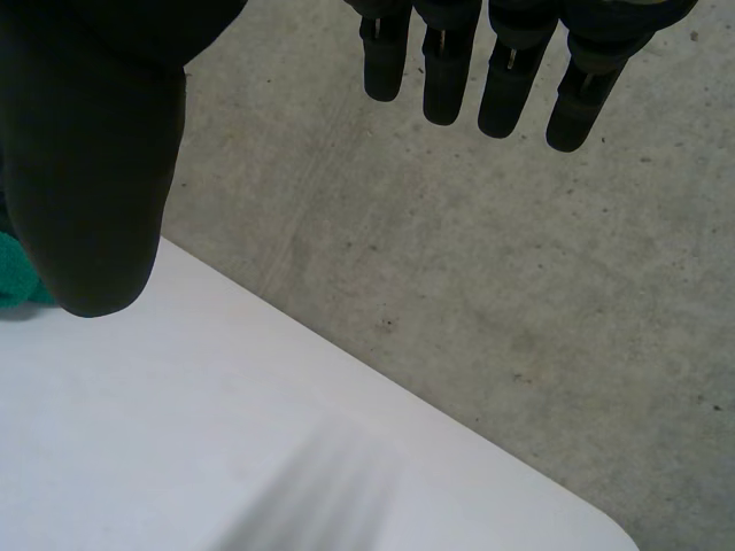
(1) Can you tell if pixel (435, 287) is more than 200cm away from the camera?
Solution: No
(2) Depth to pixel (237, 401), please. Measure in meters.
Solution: Approximately 0.468m.
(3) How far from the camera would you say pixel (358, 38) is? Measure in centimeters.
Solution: I'd say 66.0cm.
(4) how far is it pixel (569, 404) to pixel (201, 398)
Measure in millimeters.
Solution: Somewhere around 495mm.
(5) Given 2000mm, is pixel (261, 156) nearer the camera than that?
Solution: Yes
